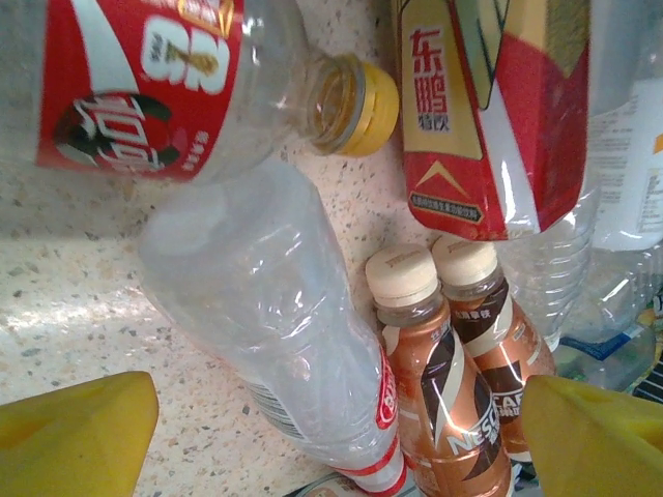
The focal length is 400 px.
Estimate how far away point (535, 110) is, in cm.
13.6
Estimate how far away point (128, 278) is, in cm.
13.6
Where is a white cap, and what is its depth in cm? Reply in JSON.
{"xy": [401, 273], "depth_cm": 17.6}
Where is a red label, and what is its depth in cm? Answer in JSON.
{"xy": [139, 77], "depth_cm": 6.9}
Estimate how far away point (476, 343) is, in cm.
22.5
